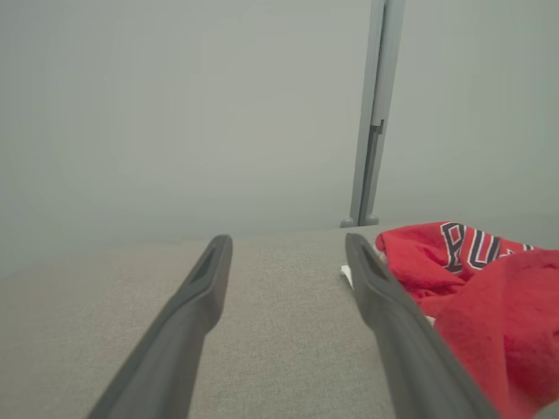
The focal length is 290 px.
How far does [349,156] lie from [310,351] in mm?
558

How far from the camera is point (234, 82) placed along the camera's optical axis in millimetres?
610

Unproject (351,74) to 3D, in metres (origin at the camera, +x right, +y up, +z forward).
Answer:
(0.164, 0.303, 0.644)

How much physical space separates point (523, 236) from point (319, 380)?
1.478 feet

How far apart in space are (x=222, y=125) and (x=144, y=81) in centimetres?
16.7

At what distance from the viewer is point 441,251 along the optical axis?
0.285 meters

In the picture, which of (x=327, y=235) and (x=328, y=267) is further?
(x=327, y=235)

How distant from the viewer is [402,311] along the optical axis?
0.228 feet

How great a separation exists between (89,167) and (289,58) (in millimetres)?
482

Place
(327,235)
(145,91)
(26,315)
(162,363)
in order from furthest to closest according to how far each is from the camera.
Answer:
(145,91) → (327,235) → (26,315) → (162,363)

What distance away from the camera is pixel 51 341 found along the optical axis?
275 mm

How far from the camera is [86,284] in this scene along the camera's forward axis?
0.361 m

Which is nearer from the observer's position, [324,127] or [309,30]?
[309,30]

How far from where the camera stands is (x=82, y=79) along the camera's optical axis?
0.557 metres

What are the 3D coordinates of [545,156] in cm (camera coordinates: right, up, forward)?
(80.1, 16.3, 79.9)

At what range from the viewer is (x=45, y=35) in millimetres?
518

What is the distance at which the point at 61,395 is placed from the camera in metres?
0.224

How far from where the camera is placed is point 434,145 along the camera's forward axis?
2.429 ft

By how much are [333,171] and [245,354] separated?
55.4 centimetres

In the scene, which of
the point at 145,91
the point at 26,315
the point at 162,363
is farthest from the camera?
the point at 145,91

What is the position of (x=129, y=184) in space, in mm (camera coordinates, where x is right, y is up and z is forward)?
(-334, 54, 651)

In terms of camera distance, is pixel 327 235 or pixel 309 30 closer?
pixel 327 235

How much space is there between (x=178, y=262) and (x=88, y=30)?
0.468m
